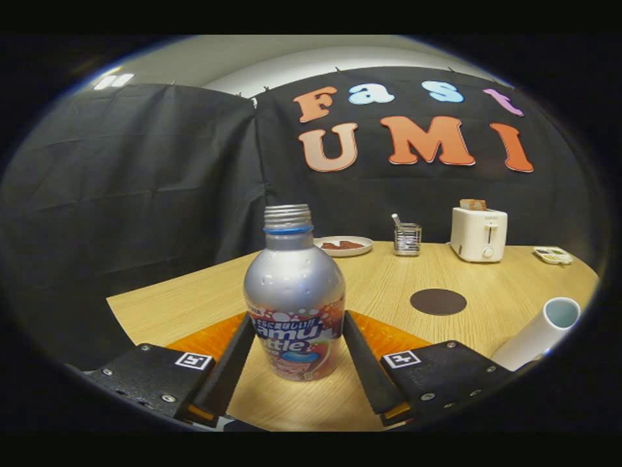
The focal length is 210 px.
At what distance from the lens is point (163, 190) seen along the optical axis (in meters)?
0.796

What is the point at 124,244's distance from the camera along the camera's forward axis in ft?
2.153

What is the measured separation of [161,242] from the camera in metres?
0.809

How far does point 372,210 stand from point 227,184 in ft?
2.612

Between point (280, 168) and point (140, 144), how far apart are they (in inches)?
32.00

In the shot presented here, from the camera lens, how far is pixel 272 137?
1.194 m

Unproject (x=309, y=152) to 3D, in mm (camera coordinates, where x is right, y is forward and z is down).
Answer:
(-1, 1118, -521)

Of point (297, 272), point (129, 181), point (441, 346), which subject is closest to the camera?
point (441, 346)

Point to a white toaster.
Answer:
[479,233]

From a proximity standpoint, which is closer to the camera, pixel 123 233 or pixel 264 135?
pixel 123 233

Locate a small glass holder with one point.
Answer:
(407, 238)

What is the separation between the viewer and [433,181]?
0.783 m

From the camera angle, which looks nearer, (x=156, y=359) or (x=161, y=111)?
(x=156, y=359)

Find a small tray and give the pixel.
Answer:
(554,254)

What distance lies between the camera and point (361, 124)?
2.978 feet

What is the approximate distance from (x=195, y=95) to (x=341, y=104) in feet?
2.724

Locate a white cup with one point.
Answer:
[538,331]

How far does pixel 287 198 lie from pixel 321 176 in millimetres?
267

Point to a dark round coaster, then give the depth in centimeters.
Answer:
(437, 302), 30.0 centimeters

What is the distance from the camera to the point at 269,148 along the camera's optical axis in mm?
1208

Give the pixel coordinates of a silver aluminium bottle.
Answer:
[293,292]

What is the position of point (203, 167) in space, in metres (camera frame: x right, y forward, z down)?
(-0.551, 0.962, -0.405)

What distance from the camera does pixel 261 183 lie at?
4.107 feet
